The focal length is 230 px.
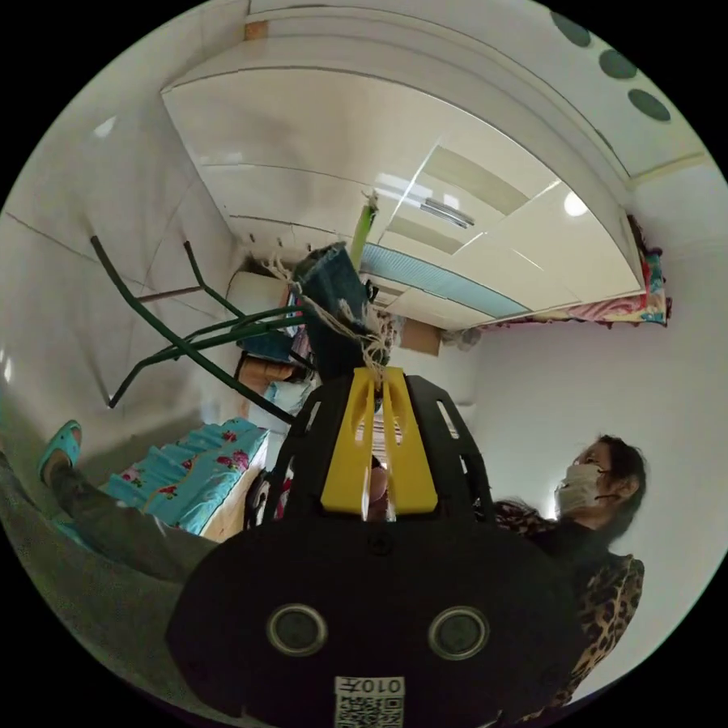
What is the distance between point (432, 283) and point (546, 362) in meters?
1.425

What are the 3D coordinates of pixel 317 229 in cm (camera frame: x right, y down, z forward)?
(-27.1, -76.8, 115.9)

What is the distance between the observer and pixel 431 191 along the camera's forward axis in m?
0.703

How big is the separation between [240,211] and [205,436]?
1.331 meters

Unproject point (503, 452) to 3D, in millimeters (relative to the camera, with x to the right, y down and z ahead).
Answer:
(1730, 1087, 2373)

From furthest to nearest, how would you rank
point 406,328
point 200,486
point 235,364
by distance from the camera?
1. point 406,328
2. point 235,364
3. point 200,486

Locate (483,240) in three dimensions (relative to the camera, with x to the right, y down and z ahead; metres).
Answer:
(0.569, -0.599, 0.917)

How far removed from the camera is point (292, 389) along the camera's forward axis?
225.8 cm

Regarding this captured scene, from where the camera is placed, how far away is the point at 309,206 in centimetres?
95.4

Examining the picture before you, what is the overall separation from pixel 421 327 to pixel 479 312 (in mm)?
1227

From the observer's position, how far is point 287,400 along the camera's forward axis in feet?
7.372

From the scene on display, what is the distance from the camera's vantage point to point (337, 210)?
0.955 meters

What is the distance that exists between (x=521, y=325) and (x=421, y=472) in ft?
8.944

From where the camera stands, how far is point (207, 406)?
1565mm

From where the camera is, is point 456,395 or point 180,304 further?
point 456,395

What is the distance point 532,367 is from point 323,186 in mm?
2464

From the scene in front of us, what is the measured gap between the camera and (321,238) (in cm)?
125.1

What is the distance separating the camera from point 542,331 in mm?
1906

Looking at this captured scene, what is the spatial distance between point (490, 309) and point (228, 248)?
84.78 inches

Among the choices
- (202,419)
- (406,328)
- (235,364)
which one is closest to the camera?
(202,419)

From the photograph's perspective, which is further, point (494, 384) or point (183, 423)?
point (494, 384)

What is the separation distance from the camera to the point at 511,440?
226.8cm

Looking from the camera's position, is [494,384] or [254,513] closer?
[254,513]
